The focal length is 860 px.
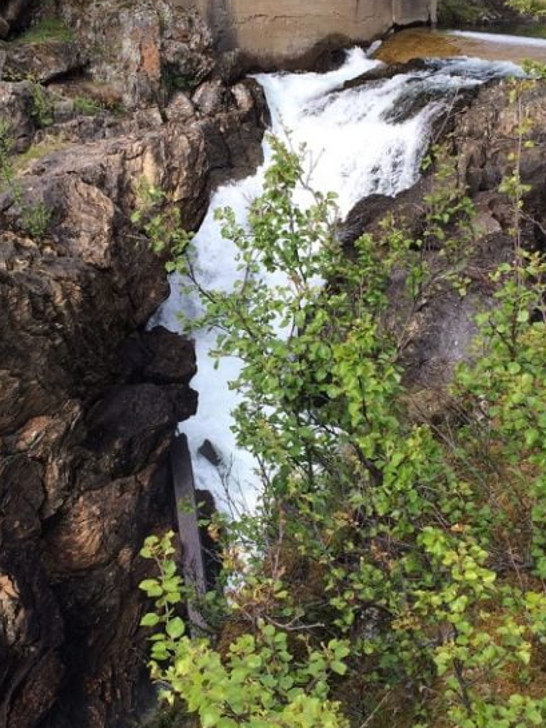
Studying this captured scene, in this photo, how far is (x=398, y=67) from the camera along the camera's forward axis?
23.9 meters

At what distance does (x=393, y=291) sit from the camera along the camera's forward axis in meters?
17.6

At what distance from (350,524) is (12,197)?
1168 cm

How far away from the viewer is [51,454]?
13663mm

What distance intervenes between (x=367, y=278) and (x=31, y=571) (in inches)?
343

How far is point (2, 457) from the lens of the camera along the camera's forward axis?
42.0ft

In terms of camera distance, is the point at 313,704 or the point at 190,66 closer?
the point at 313,704

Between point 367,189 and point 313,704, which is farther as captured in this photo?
point 367,189

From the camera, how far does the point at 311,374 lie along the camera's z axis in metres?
6.33

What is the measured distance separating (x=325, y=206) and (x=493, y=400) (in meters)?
1.94

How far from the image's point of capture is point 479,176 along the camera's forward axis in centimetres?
1883

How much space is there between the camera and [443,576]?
214 inches

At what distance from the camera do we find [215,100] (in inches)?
857

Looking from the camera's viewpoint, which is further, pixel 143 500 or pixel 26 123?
pixel 26 123

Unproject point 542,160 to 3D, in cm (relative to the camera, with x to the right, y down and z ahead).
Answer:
(568, -430, 1829)

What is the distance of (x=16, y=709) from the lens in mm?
12847

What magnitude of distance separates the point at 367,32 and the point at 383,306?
893 inches

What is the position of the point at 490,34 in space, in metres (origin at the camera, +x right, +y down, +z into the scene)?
(7.19, -10.95, 28.55)

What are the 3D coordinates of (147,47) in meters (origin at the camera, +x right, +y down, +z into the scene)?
(-3.23, -8.11, 21.63)

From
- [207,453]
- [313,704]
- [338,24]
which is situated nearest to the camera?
[313,704]

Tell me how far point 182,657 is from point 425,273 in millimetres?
3676

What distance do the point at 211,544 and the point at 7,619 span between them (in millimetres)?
4853

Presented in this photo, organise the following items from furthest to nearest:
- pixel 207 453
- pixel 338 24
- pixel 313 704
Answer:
pixel 338 24 → pixel 207 453 → pixel 313 704
